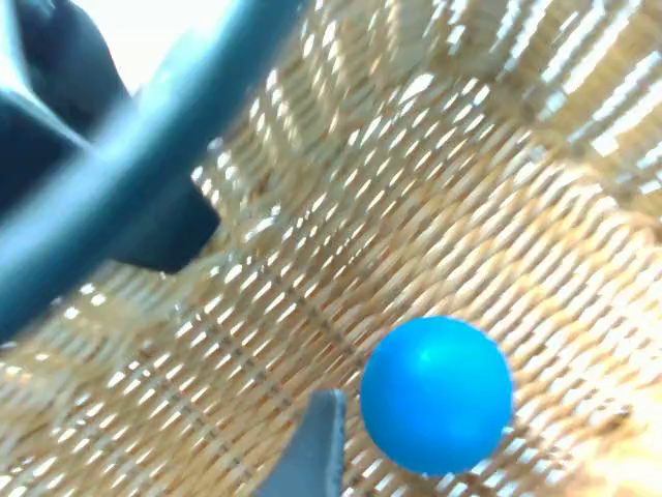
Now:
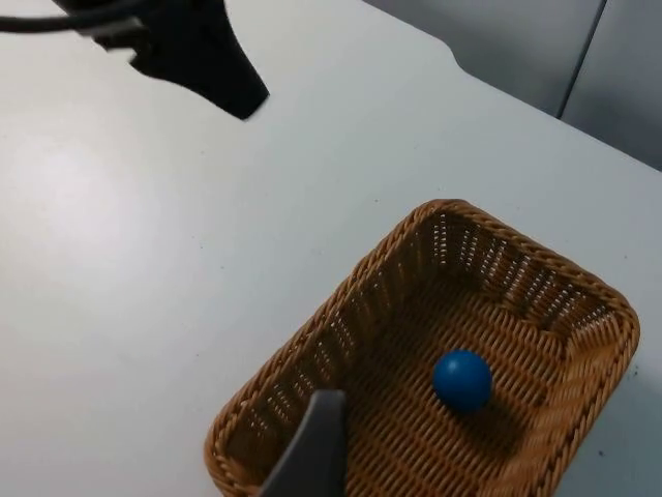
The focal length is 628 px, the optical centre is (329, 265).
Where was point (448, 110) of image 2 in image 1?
out of view
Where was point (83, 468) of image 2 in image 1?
out of view
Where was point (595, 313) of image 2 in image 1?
out of view
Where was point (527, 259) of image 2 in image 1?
out of view
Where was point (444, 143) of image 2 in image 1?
out of view
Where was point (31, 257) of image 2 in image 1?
out of view
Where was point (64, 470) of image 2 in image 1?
out of view
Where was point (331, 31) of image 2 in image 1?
out of view
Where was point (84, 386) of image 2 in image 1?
out of view
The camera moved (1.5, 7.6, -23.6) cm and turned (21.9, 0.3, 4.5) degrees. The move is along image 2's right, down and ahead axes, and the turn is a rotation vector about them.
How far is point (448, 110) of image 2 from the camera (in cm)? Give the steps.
In image 1: out of view, so can't triangulate
Depth ≈ 70.1 cm
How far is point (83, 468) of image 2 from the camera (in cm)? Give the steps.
In image 1: out of view, so can't triangulate
Depth ≈ 47.0 cm
